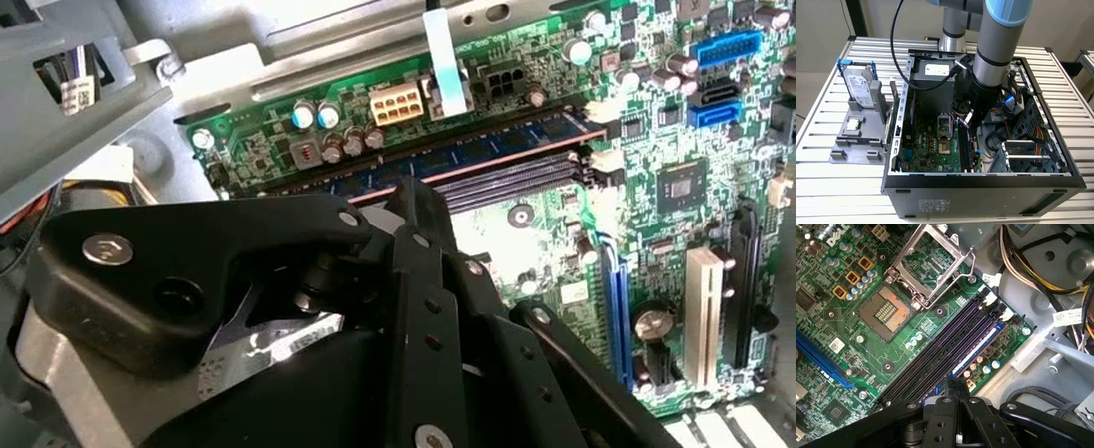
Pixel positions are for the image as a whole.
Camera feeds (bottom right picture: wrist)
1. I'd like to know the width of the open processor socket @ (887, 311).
Approximately 4.0 centimeters.
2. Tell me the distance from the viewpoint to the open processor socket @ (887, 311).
Approximately 21.3 centimeters.
